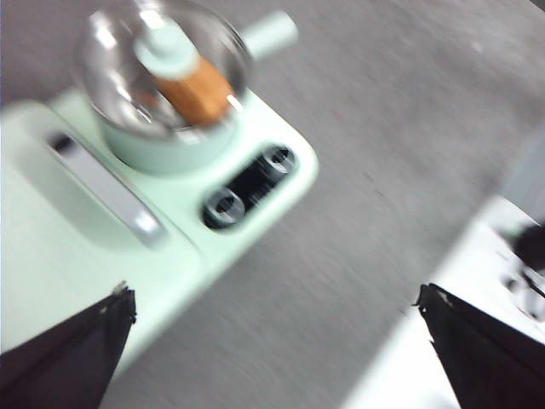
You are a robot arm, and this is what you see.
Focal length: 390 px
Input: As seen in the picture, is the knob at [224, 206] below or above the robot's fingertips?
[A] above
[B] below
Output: A
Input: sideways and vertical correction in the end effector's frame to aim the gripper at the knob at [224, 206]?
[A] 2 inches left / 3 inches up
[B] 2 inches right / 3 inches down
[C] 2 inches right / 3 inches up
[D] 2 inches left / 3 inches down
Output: D
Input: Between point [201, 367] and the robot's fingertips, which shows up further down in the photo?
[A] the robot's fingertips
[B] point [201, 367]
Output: B
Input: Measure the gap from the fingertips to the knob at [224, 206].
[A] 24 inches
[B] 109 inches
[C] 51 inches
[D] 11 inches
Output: D
